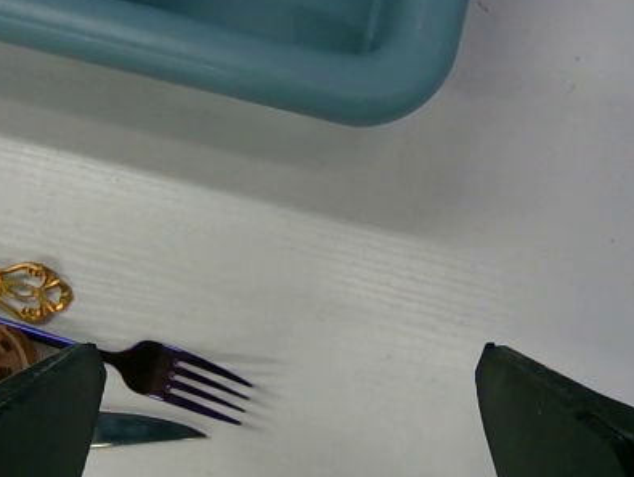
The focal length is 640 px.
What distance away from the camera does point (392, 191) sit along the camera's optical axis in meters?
0.278

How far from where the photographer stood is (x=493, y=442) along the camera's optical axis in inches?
5.41

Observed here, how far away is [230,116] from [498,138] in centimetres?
11.7

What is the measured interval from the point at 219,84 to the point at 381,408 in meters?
0.154

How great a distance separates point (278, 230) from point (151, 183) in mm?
59

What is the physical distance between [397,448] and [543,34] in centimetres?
19.2

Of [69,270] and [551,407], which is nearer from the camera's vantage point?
[551,407]

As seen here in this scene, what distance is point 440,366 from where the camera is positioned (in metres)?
0.272

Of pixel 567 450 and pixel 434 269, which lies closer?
pixel 567 450

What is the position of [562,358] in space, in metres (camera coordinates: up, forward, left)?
(-0.052, 0.274, -0.105)

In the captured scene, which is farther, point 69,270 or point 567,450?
point 69,270

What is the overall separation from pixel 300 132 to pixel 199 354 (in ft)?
0.346

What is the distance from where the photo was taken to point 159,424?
0.871 ft

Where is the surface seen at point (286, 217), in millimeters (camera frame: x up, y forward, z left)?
(9, 275, 13)

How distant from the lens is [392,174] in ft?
0.914

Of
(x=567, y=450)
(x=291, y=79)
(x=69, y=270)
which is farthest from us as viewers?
(x=69, y=270)

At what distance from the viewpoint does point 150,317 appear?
27.0 centimetres

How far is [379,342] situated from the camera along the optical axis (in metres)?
0.272

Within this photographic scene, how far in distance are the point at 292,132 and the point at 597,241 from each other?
0.140 m

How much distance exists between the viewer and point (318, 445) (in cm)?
26.7

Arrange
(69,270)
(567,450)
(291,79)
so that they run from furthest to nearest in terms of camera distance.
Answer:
(69,270)
(291,79)
(567,450)

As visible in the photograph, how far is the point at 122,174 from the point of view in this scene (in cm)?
27.4

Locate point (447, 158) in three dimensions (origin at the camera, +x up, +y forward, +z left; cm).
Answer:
(3.5, 28.0, -5.6)
